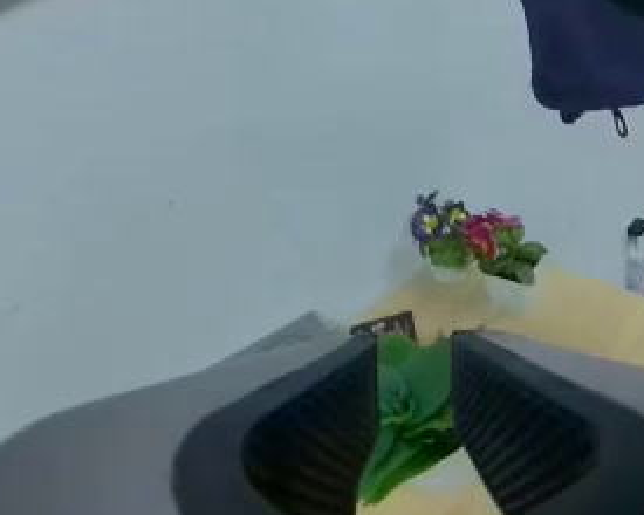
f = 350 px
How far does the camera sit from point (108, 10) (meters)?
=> 0.351 meters
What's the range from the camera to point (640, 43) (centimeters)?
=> 12.3 centimeters
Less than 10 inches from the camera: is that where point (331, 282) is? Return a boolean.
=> false
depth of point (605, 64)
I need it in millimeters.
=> 138 millimeters
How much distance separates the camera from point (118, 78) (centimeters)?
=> 38.9 centimeters
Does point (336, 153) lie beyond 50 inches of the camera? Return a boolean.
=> false
